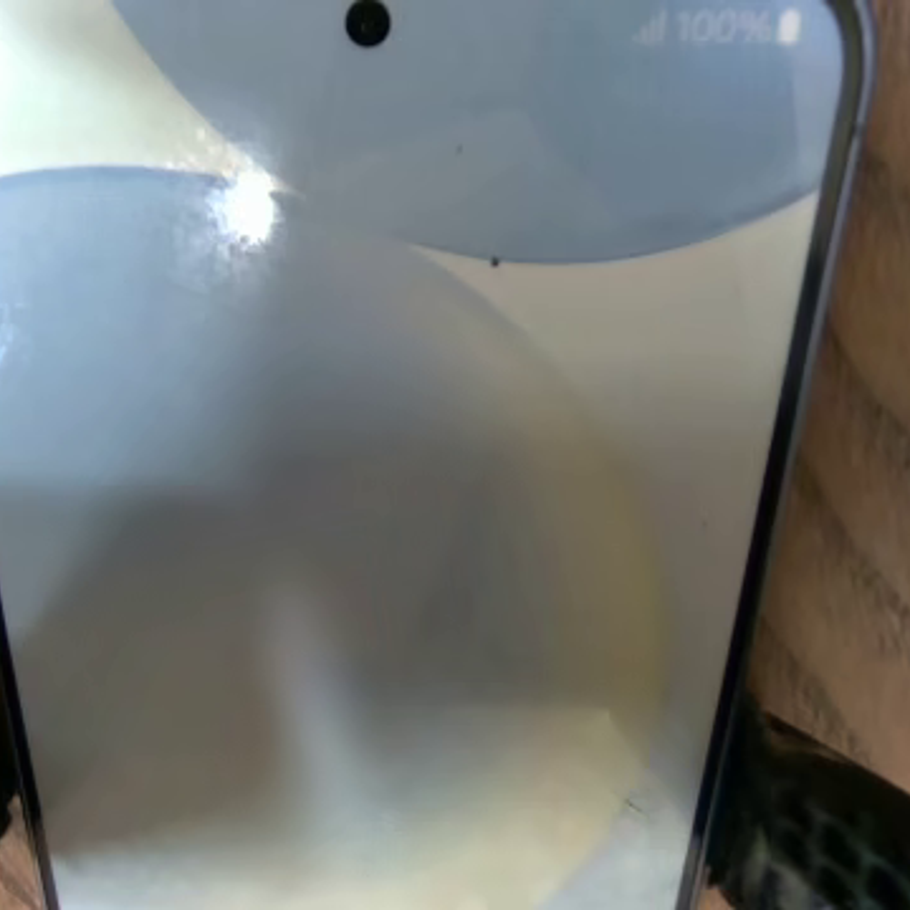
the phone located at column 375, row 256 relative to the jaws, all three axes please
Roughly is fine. Right: 0.00 m / up: 0.06 m / back: 0.00 m.
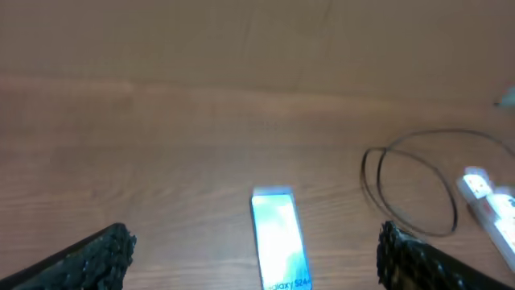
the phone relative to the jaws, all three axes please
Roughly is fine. Right: 0.03 m / down: 0.25 m / forward: 0.23 m.
